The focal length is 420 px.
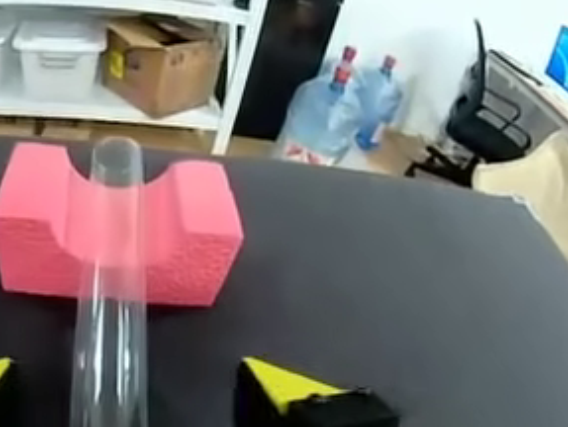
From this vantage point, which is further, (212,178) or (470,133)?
(470,133)

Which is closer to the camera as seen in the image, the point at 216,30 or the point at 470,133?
the point at 216,30

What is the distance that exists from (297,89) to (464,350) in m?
1.431

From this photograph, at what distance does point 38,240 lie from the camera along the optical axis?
112 millimetres

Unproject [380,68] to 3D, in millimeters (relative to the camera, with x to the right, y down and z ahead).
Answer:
(511, -685, 1931)

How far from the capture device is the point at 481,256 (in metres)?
0.276

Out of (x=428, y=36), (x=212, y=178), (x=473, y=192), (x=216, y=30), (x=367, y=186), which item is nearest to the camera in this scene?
(x=212, y=178)

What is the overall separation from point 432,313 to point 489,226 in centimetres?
14.7

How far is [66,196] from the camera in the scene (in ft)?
0.404

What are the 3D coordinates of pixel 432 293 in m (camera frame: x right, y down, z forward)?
(0.085, 0.042, 0.221)

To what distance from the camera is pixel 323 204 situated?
0.788 ft

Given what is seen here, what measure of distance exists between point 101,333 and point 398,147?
7.676 feet

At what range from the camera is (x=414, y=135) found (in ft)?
8.296

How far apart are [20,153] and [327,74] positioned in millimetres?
1516

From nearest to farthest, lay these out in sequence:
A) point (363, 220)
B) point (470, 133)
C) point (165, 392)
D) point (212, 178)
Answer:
1. point (165, 392)
2. point (212, 178)
3. point (363, 220)
4. point (470, 133)

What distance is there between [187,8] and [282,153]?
0.669 metres

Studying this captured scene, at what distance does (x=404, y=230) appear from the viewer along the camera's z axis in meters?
0.256

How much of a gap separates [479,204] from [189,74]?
4.007ft

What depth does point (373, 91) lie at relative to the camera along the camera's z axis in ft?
6.115

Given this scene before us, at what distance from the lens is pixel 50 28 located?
45.50 inches

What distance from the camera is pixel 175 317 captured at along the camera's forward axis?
0.147 m

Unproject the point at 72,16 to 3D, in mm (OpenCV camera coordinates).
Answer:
(-724, -741, 1269)

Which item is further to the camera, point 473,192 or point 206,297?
point 473,192
